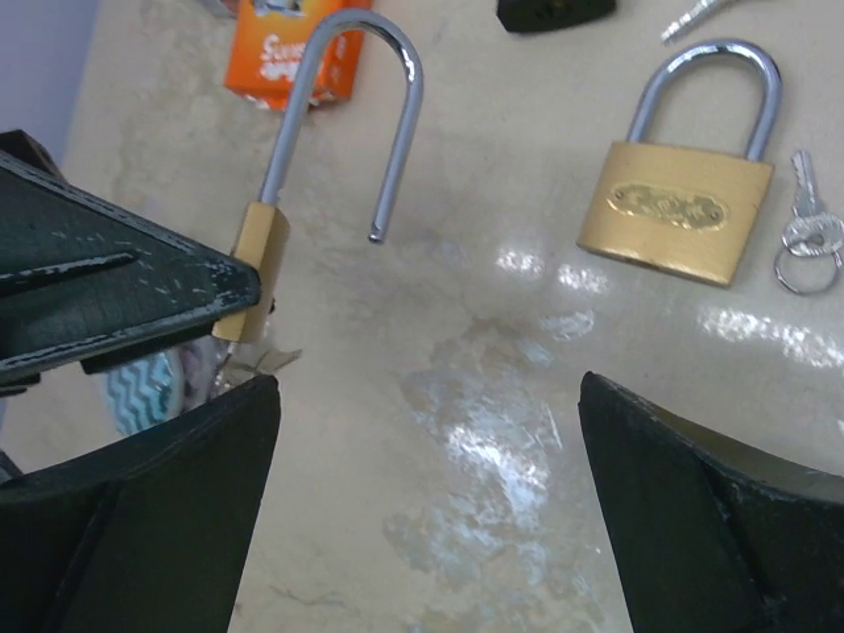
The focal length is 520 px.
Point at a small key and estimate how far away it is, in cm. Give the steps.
Pixel: (813, 234)
Endpoints: (813, 165), (813, 256)
Size in the image = 256 - 165 = 91 px
Real size ~ 3.7 cm
Depth = focal length * real size / size in the image = 520 * 3.7 / 91 = 21.1 cm
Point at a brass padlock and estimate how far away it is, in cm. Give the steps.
Pixel: (673, 210)
Endpoints: (653, 267), (735, 41)
Size in the image = sqrt((735 - 653)**2 + (267 - 41)**2) = 240 px
Real size ~ 10.0 cm
Depth = focal length * real size / size in the image = 520 * 10.0 / 240 = 21.7 cm
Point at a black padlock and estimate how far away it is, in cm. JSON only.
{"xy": [532, 20], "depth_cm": 26.0}
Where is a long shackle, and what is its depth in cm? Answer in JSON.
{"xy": [344, 20], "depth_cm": 17.7}
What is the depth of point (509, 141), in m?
0.276
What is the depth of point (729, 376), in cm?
21.6
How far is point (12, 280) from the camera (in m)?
0.136
